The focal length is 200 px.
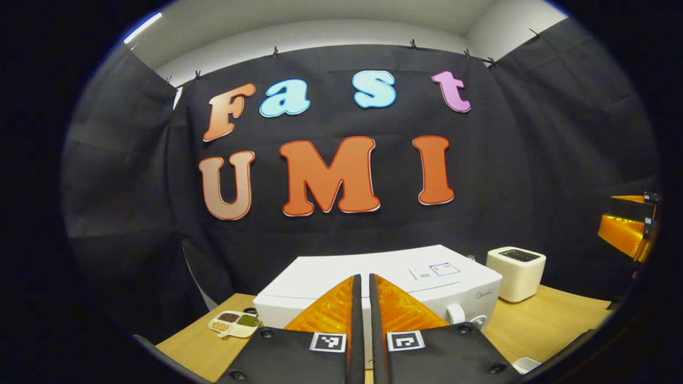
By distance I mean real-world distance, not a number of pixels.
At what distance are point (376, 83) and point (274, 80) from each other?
0.492 m

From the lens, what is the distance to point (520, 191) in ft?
1.869

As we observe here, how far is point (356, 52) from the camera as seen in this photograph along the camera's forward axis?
0.788m

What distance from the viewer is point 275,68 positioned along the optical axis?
812 millimetres

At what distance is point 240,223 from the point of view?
2.444ft

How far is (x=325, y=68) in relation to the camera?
789 millimetres

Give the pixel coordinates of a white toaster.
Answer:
(517,265)

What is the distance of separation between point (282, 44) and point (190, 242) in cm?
141.9

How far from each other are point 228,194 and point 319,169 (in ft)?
1.334

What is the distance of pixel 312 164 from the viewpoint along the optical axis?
73.6 cm

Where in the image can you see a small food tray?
(234, 324)

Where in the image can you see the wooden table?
[545,321]

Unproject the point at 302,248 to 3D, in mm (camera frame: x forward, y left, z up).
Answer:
(748, 153, -249)

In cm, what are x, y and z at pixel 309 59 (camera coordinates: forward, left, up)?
(80.4, 18.1, 75.6)

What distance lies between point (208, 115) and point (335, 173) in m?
0.754

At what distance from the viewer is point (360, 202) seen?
28.59 inches

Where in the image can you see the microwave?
(391, 275)

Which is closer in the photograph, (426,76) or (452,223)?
(452,223)

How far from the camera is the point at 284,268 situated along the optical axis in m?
0.760

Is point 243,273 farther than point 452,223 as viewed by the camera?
Yes

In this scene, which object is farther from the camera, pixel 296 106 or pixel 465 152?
pixel 296 106
